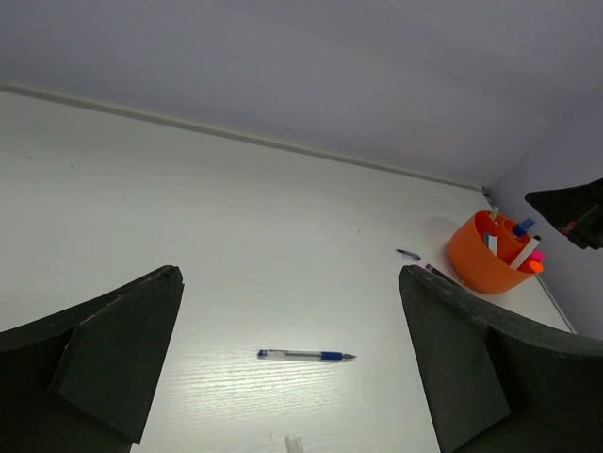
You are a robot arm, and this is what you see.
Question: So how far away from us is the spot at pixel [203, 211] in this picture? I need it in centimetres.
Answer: 55.3

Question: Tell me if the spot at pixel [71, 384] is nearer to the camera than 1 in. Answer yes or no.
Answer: No.

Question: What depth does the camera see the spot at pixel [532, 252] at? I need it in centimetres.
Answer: 64.1

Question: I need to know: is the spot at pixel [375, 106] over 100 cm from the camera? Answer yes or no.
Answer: No.

